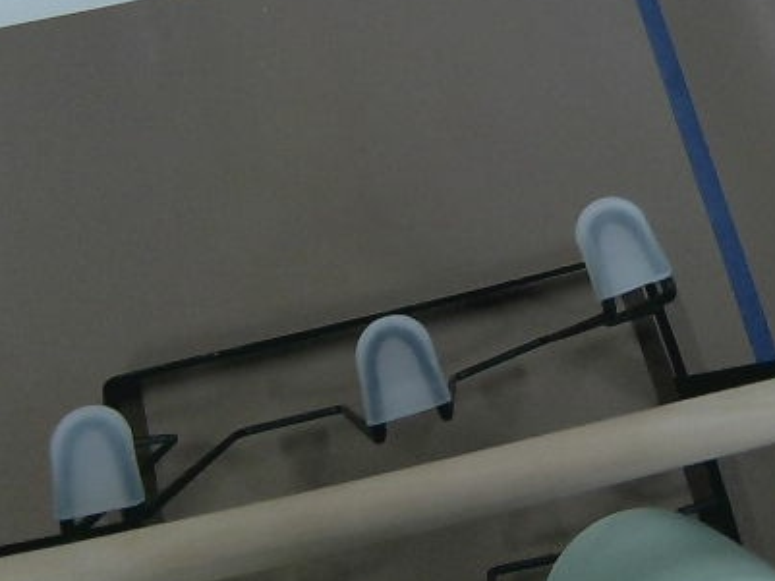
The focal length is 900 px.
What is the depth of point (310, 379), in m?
0.373
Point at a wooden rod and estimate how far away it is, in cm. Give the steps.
Position in the image: (232, 543)
Edges: (373, 478), (387, 538)
Span in pixels = sqrt((387 - 373)^2 + (538 - 478)^2) = 62 px
True span: about 1.3 cm
Distance = focal length * true span / span in pixels = 900 * 1.3 / 62 = 18.9 cm
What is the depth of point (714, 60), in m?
0.420
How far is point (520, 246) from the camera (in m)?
0.392
